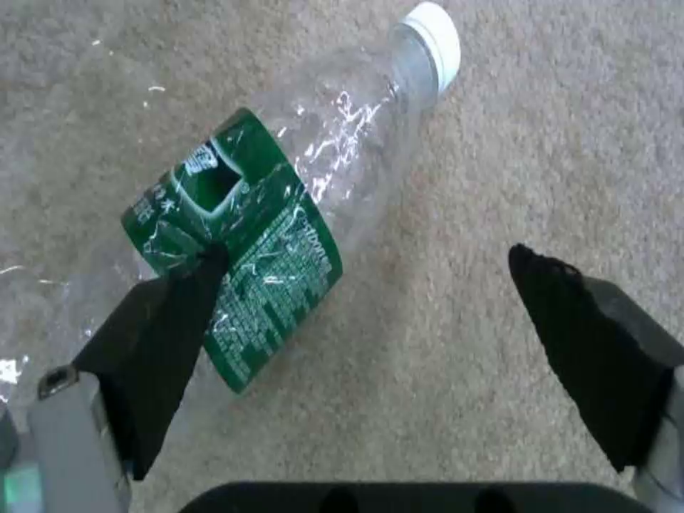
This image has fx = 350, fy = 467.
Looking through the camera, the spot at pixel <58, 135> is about 158mm away.
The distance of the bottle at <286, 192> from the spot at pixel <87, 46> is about 131mm.
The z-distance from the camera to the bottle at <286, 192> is 116mm.
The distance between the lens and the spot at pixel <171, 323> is 88mm.
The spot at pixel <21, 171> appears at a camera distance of 153mm.
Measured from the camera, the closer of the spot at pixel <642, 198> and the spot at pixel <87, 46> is the spot at pixel <87, 46>.
